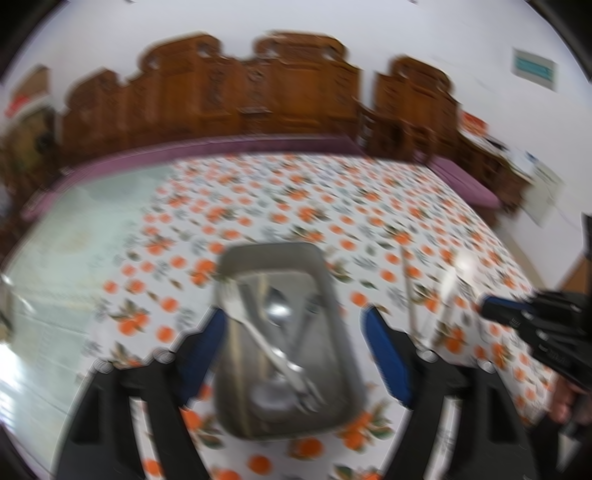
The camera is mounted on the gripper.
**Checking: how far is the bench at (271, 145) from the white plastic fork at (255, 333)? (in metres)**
0.942

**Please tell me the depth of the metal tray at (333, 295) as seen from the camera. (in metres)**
0.232

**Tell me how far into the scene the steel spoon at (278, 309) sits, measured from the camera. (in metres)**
0.246

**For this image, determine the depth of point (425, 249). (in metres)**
0.363

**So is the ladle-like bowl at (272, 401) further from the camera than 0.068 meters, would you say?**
yes

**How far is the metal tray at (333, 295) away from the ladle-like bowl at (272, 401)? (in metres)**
0.122

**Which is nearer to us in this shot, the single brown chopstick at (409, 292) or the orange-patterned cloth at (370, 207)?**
single brown chopstick

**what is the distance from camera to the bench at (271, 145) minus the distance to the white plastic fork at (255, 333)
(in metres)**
0.742

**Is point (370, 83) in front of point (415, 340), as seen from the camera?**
no

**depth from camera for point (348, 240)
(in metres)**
0.362

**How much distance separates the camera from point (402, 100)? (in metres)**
1.070

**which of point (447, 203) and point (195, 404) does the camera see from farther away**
point (447, 203)

